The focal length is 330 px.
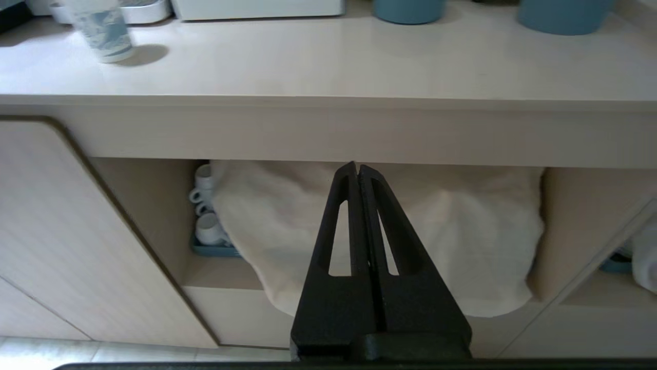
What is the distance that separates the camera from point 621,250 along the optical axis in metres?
0.73

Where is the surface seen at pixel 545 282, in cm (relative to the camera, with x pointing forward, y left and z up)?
(70.3, -45.8, -20.6)

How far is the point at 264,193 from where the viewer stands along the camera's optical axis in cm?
72.3

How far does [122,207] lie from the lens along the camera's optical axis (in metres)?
0.57

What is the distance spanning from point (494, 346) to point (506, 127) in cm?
74.4

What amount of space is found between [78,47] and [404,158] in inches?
20.41

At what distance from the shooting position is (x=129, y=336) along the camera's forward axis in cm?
98.0

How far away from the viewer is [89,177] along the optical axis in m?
0.50

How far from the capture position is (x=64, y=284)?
2.523 feet

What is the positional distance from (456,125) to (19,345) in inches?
57.24

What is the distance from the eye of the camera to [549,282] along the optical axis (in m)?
0.69

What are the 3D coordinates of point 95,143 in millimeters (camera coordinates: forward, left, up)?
(470, 330, 60)

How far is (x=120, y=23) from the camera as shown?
17.54 inches

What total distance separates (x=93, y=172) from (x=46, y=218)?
175mm

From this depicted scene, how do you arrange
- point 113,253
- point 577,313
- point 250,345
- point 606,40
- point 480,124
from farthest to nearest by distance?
point 250,345, point 577,313, point 113,253, point 606,40, point 480,124

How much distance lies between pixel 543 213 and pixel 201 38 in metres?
0.74

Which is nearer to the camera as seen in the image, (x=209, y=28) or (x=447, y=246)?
(x=209, y=28)

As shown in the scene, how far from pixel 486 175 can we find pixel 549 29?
28.0 centimetres

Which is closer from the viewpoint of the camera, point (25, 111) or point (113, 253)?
point (25, 111)

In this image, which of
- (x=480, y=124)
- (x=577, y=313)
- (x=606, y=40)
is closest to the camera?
(x=480, y=124)

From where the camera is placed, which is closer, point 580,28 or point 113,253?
point 580,28

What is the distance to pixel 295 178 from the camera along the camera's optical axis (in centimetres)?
72.6

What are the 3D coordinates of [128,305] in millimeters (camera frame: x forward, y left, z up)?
(822, 498, -297)
